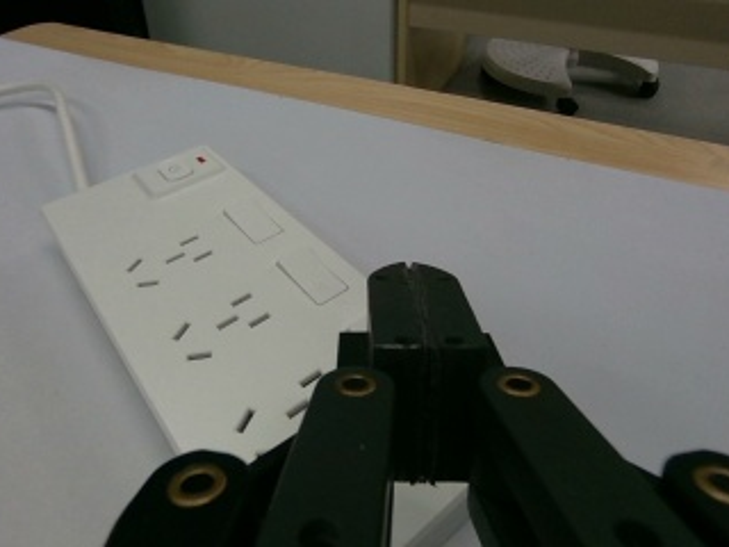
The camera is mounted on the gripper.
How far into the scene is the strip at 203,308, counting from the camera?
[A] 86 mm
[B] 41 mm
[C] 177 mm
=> C
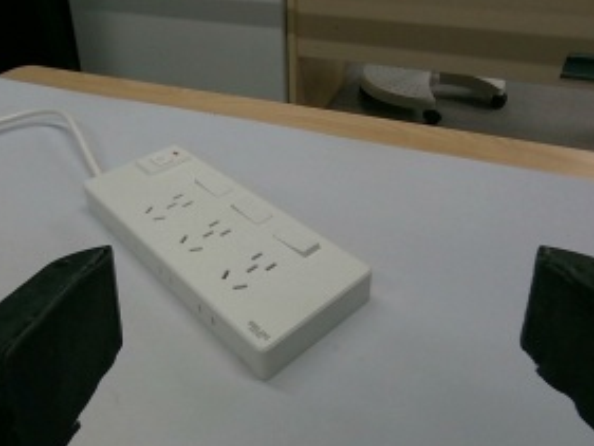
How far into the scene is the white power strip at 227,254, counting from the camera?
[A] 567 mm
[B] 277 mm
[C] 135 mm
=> B
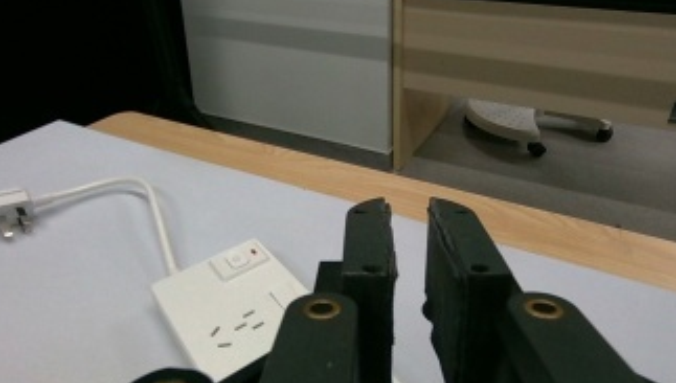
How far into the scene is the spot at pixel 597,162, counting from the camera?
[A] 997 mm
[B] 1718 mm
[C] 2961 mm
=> B
